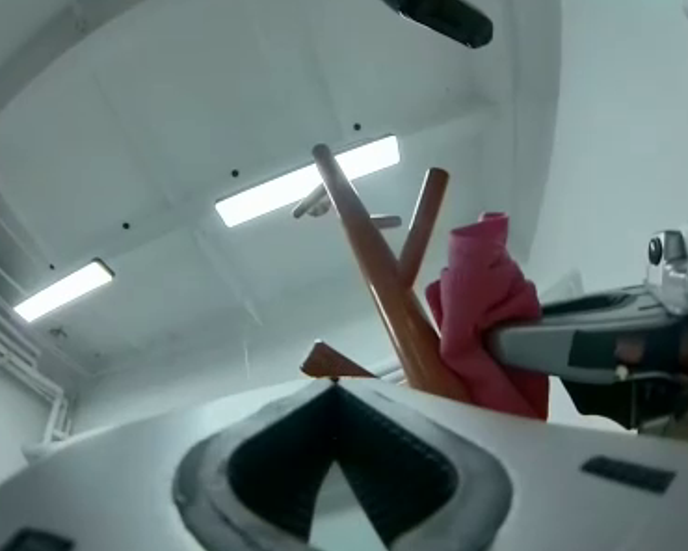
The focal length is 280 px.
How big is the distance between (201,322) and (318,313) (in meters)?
1.253

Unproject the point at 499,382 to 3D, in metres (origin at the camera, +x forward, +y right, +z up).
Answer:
(0.141, 0.085, -0.060)

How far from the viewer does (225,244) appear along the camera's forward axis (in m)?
2.204

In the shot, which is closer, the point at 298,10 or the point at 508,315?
the point at 508,315

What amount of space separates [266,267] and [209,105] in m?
1.422

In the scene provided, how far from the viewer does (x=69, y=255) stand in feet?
5.960

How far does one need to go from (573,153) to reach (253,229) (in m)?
2.404

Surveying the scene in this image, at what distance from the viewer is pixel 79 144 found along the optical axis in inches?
52.81

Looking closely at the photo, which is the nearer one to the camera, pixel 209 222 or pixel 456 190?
pixel 209 222

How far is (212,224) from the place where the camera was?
81.01 inches

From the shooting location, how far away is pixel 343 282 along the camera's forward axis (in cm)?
270.9

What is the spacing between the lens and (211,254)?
7.175ft

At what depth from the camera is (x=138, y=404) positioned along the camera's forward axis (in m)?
2.363

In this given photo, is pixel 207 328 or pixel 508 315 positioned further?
pixel 207 328

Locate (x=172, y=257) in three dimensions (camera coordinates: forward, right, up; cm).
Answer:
(214.3, -145.6, 12.8)

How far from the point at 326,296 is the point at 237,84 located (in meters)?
1.907

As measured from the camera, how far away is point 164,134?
1.528m
